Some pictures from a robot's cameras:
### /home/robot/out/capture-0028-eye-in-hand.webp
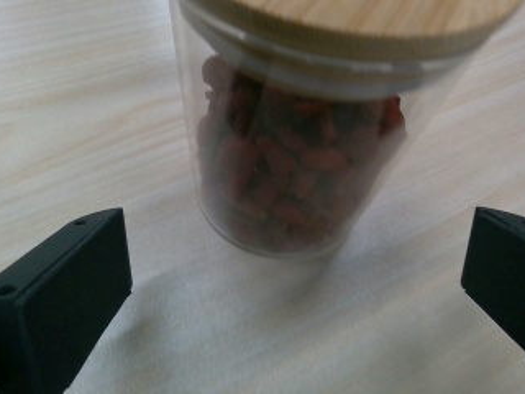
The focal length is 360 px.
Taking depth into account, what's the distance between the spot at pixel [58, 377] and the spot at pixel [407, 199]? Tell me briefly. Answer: Around 0.156 meters, point to point.
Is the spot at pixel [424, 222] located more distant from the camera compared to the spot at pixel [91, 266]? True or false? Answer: True.
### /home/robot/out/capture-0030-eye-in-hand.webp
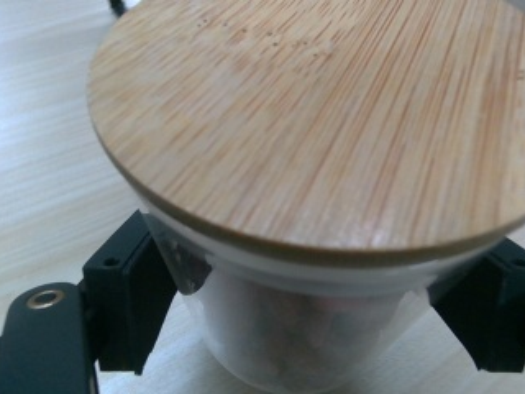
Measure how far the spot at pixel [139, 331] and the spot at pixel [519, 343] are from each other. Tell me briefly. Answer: Close to 0.078 meters.
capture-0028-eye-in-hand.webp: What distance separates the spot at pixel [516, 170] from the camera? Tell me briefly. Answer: Its depth is about 0.187 meters.
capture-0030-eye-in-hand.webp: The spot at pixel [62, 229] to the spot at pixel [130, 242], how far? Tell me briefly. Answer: The distance is about 0.132 meters.
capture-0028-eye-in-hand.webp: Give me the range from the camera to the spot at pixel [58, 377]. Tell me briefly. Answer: It's 0.066 meters away.
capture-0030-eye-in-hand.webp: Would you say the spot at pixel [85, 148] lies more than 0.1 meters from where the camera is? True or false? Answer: True.
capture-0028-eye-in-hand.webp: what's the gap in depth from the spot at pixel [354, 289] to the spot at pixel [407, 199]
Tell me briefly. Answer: The spot at pixel [407, 199] sits 0.023 meters further back.
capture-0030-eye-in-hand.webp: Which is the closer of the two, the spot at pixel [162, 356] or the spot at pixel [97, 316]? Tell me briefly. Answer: That's the spot at pixel [97, 316].
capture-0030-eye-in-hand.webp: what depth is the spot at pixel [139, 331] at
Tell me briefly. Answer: Estimated at 0.073 meters.
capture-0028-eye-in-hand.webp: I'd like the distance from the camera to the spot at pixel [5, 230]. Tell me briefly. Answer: Roughly 0.150 meters from the viewpoint.
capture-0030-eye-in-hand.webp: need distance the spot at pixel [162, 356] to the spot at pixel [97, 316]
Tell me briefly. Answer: Estimated: 0.092 meters.
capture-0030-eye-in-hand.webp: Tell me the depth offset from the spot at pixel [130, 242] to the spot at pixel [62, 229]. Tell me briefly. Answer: Looks like 0.108 meters.
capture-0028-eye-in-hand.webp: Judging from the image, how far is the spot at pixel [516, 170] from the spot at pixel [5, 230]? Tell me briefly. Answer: Somewhere around 0.247 meters.
